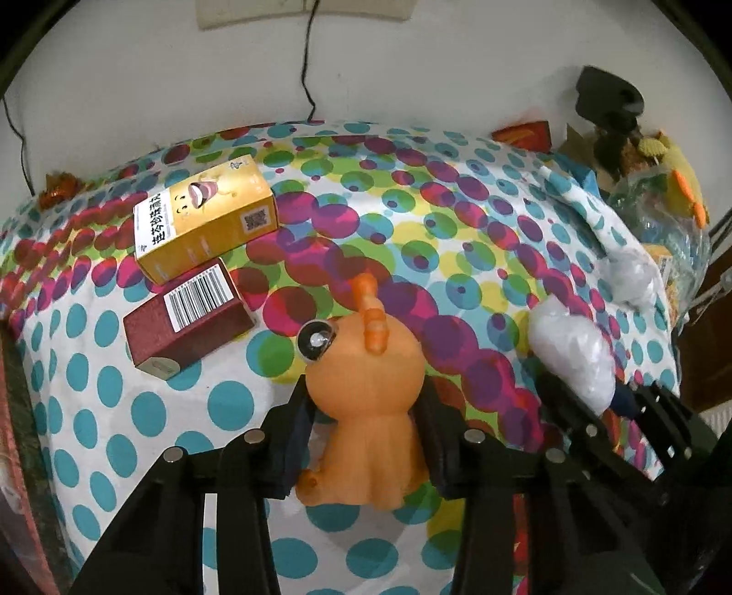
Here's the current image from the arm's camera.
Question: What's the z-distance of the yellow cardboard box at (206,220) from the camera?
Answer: 5.0 inches

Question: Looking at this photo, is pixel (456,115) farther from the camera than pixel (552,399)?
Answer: yes

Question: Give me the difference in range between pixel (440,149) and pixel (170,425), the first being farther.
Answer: 4.8 inches

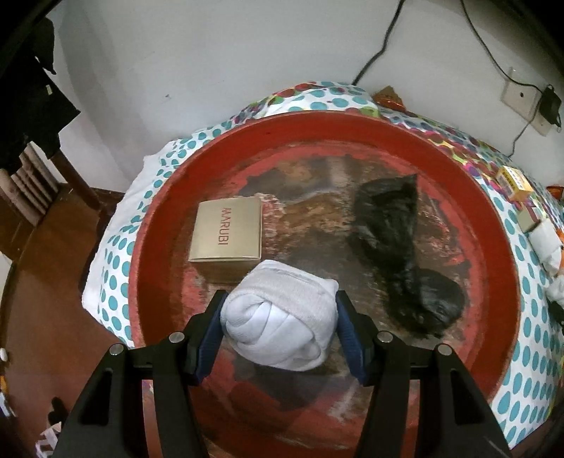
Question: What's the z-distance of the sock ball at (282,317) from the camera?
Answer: 3.4 inches

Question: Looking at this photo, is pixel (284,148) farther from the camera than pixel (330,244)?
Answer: yes

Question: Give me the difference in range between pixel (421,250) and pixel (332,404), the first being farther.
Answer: 2.1 inches

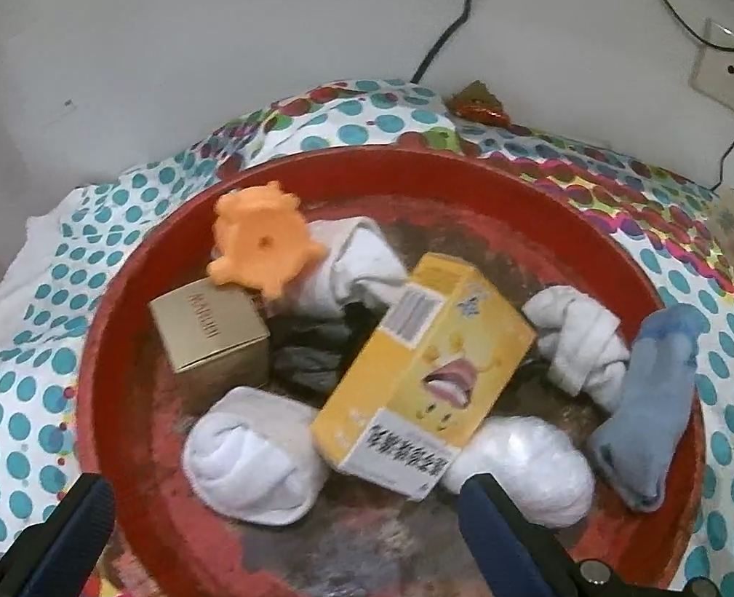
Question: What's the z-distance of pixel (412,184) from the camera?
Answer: 12.6 inches

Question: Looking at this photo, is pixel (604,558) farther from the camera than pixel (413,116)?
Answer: no

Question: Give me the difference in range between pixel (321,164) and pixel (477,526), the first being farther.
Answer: 8.1 inches

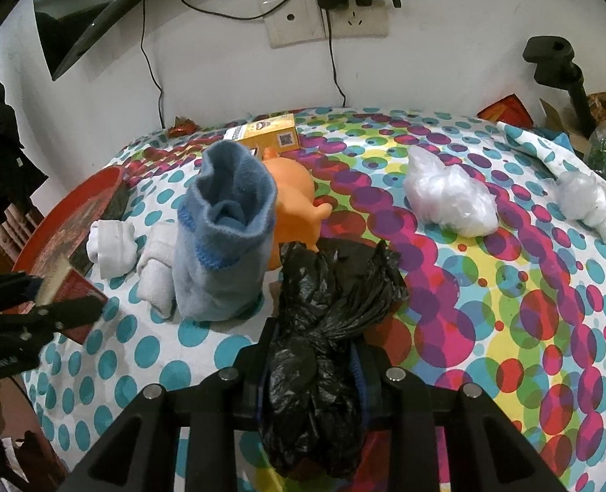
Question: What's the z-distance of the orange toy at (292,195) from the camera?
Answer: 5.7 inches

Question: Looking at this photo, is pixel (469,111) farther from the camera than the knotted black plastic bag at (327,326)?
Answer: yes

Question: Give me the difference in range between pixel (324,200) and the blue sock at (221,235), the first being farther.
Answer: 5.0 inches

